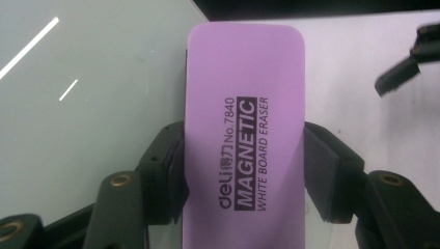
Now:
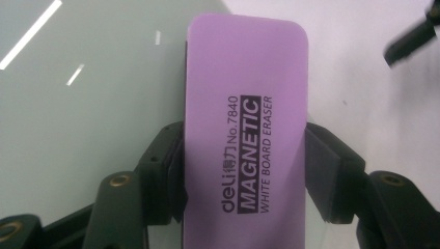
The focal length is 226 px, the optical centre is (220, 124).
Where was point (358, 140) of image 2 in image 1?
hidden
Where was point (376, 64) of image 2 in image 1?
[367, 94]
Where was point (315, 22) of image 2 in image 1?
[310, 52]
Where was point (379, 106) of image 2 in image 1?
[371, 134]
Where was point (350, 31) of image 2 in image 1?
[341, 62]
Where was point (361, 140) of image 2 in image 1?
hidden
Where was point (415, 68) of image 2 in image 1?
[402, 99]
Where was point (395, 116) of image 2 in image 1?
[386, 144]
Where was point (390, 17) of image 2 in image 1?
[377, 50]
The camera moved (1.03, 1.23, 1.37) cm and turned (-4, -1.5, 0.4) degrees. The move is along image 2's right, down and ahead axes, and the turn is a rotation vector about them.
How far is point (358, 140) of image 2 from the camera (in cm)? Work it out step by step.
Same point in image 1: hidden, so can't triangulate
Depth ≈ 24.1 cm
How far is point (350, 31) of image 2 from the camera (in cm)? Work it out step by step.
Same point in image 1: (341, 62)
Lens distortion: small
Corrected for the turn = (341, 62) rotated by (4, 1.5, -0.4) degrees = (351, 43)
Disparity in y = 43 − 31 = 12 px
Pixels from centre = 43 − 124 = -81 px
Depth = (focal length × move down − pixels from centre × move ahead) / disparity = (226 × 1.23 − (-81) × 1.37) / 12 = (277.98 − (-110.97)) / 12 = 388.95 / 12 = 32.4 cm
